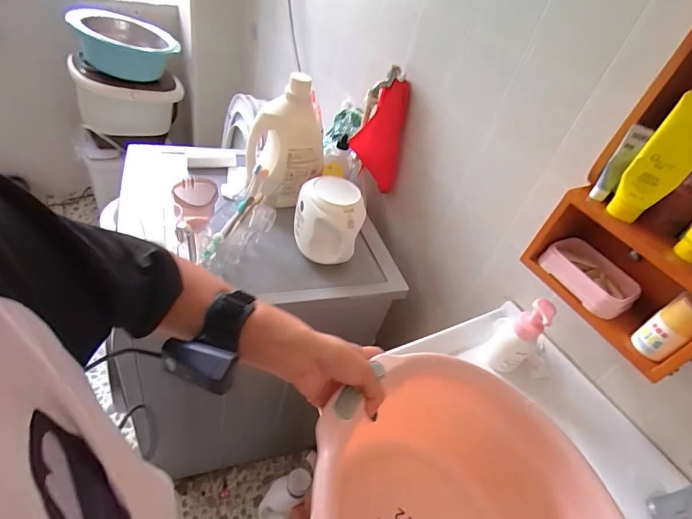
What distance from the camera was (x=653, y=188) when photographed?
52.1 centimetres

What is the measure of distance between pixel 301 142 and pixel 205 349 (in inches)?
25.93

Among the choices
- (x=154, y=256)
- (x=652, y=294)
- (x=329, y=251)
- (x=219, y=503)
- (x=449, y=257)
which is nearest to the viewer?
(x=154, y=256)

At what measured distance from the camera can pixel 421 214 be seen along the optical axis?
1.088 meters

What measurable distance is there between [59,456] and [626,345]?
652 mm

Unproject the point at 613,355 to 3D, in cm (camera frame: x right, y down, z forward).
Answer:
(46.2, 16.5, 70.7)

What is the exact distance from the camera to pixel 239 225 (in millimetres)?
799

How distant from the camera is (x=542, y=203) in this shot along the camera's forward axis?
862 mm

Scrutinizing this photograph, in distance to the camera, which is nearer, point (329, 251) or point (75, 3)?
point (329, 251)

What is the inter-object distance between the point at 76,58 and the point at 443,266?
150.7 centimetres

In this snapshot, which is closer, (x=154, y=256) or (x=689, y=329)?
(x=154, y=256)

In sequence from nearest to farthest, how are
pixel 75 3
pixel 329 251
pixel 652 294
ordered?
pixel 652 294 < pixel 329 251 < pixel 75 3

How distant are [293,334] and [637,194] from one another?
1.575 ft

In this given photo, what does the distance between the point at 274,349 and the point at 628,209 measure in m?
0.497

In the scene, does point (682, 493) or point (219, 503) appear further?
point (219, 503)

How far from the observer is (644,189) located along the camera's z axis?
52.5 cm

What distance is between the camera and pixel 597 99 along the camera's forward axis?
2.351ft

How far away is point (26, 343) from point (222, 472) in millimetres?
1284

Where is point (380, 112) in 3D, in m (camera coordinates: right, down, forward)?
(0.082, -0.353, 0.971)

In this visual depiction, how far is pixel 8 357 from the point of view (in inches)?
7.03

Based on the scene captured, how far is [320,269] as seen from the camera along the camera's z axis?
886mm

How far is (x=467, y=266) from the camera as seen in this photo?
101.8 cm

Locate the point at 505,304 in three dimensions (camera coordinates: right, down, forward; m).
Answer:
(0.328, 0.093, 0.835)
